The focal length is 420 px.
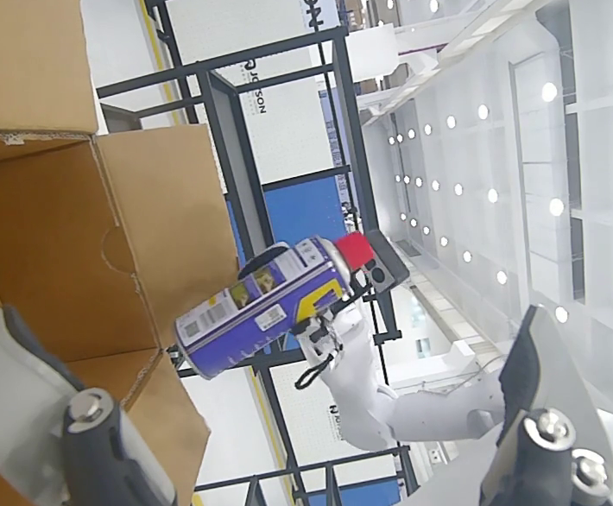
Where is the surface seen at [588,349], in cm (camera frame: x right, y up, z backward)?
(400.4, -134.7, -551.6)

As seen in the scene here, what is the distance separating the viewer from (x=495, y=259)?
22.249 ft

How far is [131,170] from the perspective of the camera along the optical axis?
427 millimetres

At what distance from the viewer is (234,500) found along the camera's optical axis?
2441 mm

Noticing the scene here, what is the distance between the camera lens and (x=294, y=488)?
345.8 centimetres

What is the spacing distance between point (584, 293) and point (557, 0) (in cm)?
390.5

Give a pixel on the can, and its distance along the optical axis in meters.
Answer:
(268, 310), 0.364 meters

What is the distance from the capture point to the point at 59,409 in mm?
88

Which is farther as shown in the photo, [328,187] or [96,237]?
[328,187]

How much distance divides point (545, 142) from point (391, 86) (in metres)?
2.875

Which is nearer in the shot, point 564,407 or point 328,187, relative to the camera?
point 564,407

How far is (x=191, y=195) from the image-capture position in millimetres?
470

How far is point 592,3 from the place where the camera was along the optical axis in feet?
16.011

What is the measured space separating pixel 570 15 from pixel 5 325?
6.914m

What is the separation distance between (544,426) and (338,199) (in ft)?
10.262

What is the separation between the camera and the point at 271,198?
320.0cm

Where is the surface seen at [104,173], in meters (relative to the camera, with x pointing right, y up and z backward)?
(-0.193, 0.076, -0.409)

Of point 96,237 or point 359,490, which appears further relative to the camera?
point 359,490
